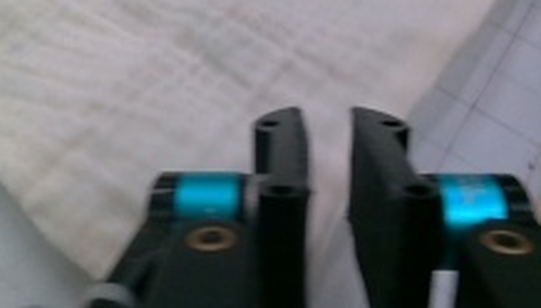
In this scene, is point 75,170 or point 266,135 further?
point 75,170

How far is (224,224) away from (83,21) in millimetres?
120

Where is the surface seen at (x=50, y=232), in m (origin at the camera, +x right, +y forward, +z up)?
(-0.053, 0.130, -0.019)

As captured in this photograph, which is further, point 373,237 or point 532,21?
point 532,21

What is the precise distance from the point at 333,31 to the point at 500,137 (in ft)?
0.20

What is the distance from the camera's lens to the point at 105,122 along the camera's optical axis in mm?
148

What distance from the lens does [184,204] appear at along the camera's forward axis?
8.0 centimetres

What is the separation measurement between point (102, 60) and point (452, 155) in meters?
0.11

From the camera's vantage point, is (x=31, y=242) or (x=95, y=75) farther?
(x=95, y=75)

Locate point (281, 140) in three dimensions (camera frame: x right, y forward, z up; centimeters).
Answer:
(0.2, 9.1, 0.2)

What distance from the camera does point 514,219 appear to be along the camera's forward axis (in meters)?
0.08

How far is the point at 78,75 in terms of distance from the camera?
0.509 ft

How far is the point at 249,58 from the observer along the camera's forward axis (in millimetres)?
165

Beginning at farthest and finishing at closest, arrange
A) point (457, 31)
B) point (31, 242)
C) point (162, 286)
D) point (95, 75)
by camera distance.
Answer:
1. point (457, 31)
2. point (95, 75)
3. point (31, 242)
4. point (162, 286)

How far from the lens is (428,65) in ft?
0.56

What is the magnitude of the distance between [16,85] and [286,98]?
7.7cm

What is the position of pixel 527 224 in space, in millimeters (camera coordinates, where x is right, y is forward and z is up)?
(36, 76, -10)

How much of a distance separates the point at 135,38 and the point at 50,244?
69mm

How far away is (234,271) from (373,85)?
0.11 meters

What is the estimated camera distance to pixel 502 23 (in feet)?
0.61

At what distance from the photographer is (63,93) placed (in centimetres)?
15.1

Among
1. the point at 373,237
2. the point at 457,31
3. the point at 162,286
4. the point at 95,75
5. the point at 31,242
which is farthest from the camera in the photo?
the point at 457,31

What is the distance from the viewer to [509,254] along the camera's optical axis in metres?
0.07
